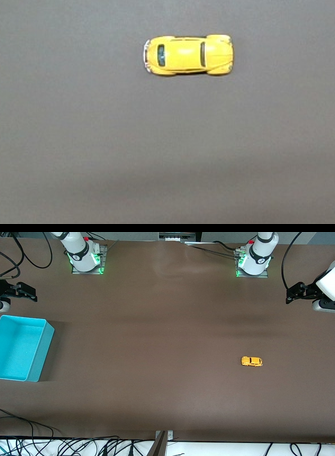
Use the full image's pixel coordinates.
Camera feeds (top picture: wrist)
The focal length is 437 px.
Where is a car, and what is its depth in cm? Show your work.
Pixel: (189, 56)
Edges: (144, 56), (233, 54)
Apparent size = sqrt((233 - 144)^2 + (56 - 54)^2) = 89 px
Actual size ≈ 10.9 cm
Depth = focal length * actual size / apparent size = 437 * 10.9 / 89 = 53.5 cm
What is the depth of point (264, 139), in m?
0.575
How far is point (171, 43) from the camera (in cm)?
52.0
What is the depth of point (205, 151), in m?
0.576
